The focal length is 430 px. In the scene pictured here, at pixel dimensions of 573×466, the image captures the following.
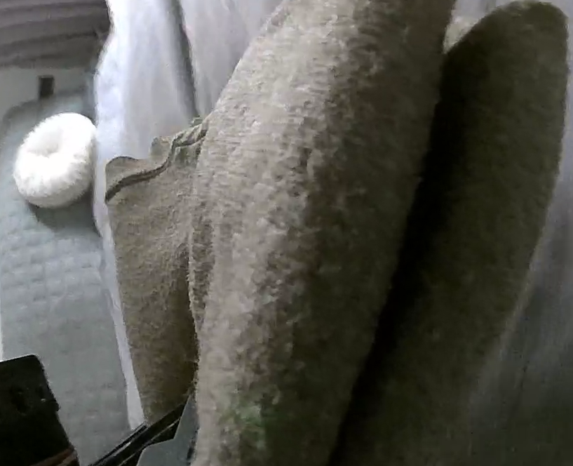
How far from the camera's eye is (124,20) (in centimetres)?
72.9

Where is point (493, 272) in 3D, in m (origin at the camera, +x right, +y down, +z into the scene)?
(0.031, 0.005, 0.059)

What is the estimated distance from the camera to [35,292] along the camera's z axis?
129.8cm

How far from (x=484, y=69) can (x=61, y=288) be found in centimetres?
151.0

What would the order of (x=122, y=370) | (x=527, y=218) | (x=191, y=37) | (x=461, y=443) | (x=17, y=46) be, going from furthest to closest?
(x=17, y=46), (x=122, y=370), (x=191, y=37), (x=461, y=443), (x=527, y=218)

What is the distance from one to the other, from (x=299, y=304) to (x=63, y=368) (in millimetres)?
1437

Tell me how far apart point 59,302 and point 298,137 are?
1479mm

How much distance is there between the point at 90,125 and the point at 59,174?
21.7 centimetres

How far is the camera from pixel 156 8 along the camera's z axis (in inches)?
21.81

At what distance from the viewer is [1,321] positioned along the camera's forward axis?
1235mm

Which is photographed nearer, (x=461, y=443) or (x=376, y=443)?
(x=376, y=443)

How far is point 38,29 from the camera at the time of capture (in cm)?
169.5

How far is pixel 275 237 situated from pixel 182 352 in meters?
0.118

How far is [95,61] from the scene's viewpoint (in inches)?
78.44

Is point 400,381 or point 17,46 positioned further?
point 17,46

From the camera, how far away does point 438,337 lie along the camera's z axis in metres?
0.060

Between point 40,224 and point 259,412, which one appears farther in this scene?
point 40,224

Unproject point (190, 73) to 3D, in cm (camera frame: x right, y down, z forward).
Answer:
(-11.1, -19.4, 48.4)

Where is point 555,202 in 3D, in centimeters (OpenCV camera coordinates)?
(8.7, -1.3, 12.1)

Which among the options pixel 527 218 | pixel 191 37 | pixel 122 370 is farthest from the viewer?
pixel 122 370

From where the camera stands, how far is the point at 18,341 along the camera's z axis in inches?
47.70

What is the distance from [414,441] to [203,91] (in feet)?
1.468

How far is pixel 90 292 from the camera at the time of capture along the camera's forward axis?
4.409 feet
